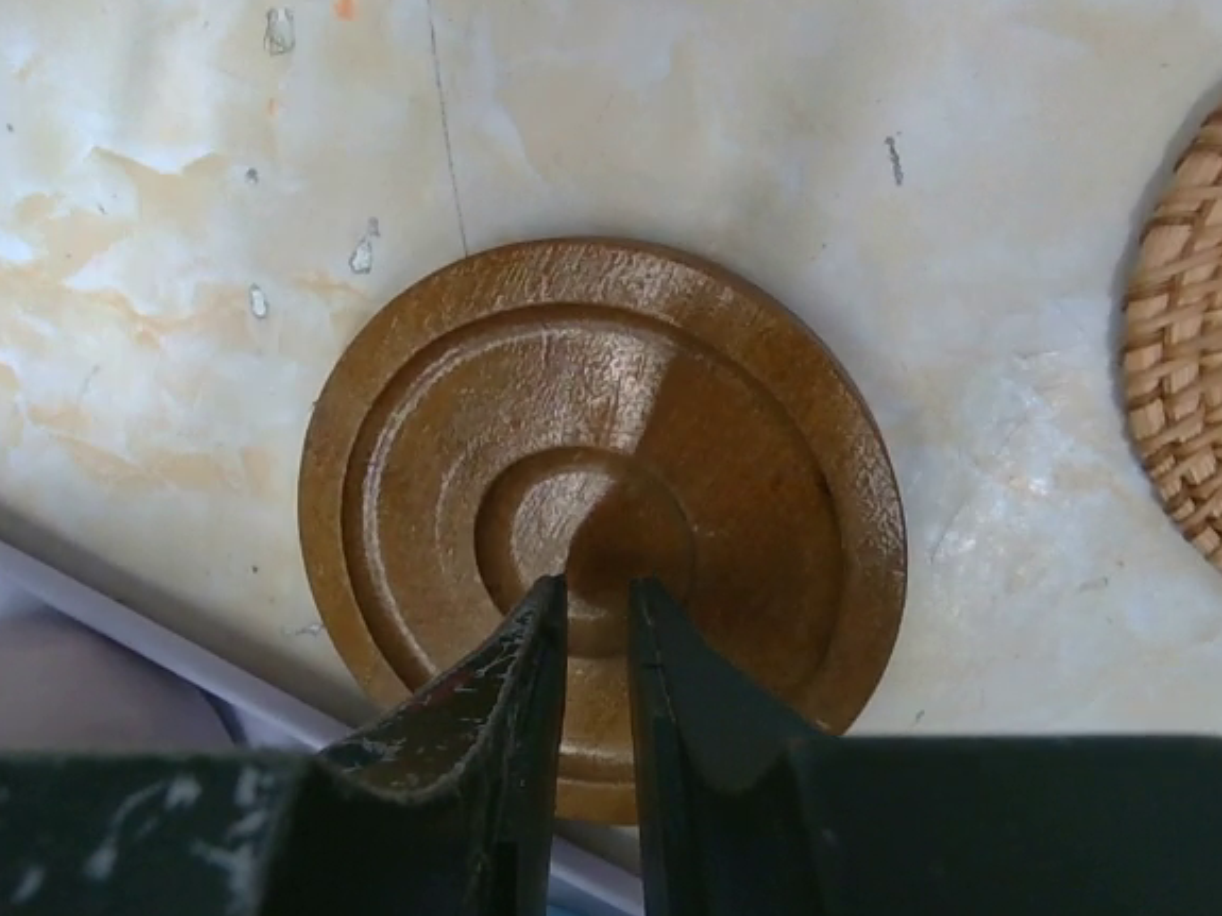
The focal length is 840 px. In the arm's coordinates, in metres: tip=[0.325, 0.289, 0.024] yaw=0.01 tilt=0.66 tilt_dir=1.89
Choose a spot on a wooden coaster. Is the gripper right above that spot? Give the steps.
Wooden coaster: at (602, 411)
Where the gripper would land: (599, 579)
Error right in the image ≈ 0.001 m
Error up in the image ≈ 0.031 m
Image right, in the arm's axes = (cos(yaw), sin(yaw)) = (cos(0.01), sin(0.01)) = (1.000, 0.010)
Image up, in the arm's axes = (-sin(yaw), cos(yaw)) = (-0.010, 1.000)
Move = error right * image right + error up * image up = 0.001 * (1.000, 0.010) + 0.031 * (-0.010, 1.000) = (0.001, 0.031) m
New position = tip + move = (0.325, 0.289) + (0.001, 0.031) = (0.326, 0.320) m
Length of the move = sqrt(0.001^2 + 0.031^2) = 0.031 m
Lined up (within 0.02 m)? 0.031 >= 0.02, so no
